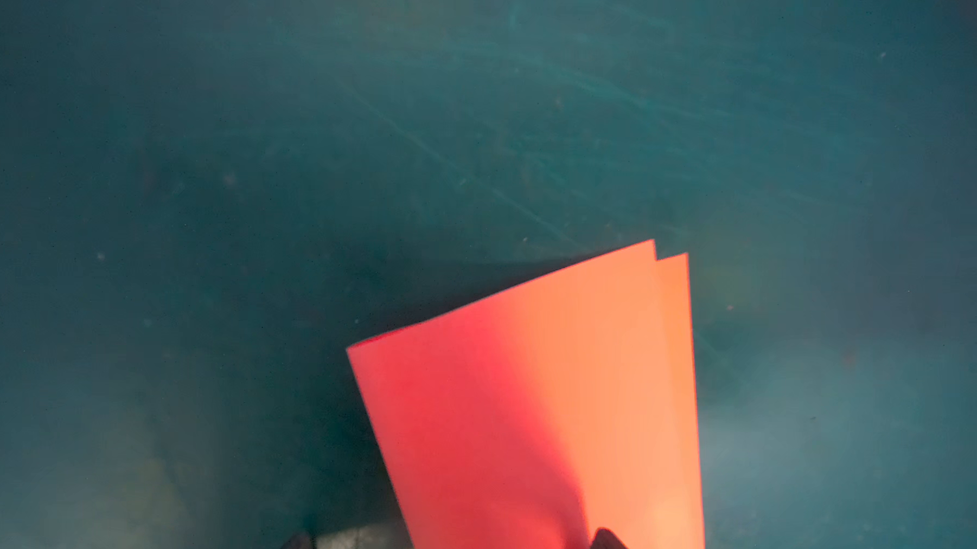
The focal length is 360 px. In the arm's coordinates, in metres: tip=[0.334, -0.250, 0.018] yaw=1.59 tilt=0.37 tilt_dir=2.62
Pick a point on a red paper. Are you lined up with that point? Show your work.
Red paper: at (530, 399)
Where the gripper would land: (447, 536)
Offset right in the image: about 0.021 m
Offset up in the image: about 0.034 m
Image right, in the arm's axes = (cos(yaw), sin(yaw)) = (cos(1.59), sin(1.59)) = (-0.019, 1.000)
Image up, in the arm's axes = (-sin(yaw), cos(yaw)) = (-1.000, -0.019)
Move = offset right * image right + offset up * image up = 0.021 * (-0.019, 1.000) + 0.034 * (-1.000, -0.019) = (-0.034, 0.020) m
Target = tip + move = (0.334, -0.250) + (-0.034, 0.020) = (0.300, -0.230) m
Distance to move = sqrt((-0.034)^2 + 0.020^2) = 0.039 m
Lined up (within 0.02 m)? 0.039 >= 0.02, so no
